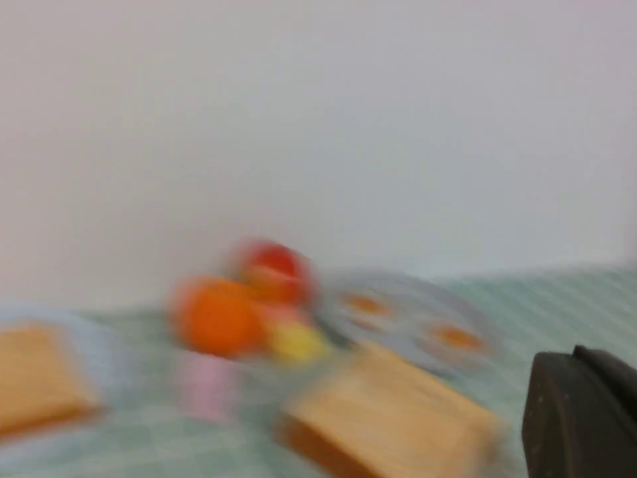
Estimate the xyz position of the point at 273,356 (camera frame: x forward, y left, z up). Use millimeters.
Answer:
(529, 39, -104)

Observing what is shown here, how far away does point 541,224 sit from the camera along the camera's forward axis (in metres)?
0.820

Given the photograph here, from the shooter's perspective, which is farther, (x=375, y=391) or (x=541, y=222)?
(x=541, y=222)

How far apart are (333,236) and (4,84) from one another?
0.347m

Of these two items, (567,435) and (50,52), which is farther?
(50,52)

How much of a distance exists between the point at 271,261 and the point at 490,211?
0.330 m

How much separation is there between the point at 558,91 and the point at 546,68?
0.040m

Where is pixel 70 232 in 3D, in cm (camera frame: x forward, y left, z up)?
(54.7, 22.2, 0.6)

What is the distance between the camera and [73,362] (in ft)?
1.594

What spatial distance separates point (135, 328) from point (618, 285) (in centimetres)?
67.8

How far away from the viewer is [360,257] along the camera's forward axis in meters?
0.706

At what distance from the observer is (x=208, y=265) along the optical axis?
0.621 metres

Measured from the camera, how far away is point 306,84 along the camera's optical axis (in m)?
0.587

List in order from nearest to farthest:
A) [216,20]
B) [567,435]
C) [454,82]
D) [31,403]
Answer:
[567,435]
[31,403]
[216,20]
[454,82]

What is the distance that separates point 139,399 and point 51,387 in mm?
67

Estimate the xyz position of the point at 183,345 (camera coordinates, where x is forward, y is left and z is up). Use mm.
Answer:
(546, 122, -96)

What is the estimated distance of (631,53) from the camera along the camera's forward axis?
0.766 meters

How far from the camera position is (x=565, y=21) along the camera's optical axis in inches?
27.50

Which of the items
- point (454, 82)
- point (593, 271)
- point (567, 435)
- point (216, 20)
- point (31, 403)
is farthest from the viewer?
point (593, 271)

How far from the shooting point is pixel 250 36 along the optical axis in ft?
1.788

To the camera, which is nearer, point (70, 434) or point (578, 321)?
point (70, 434)

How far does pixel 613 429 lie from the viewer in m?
0.088

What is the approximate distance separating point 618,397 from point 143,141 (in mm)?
503
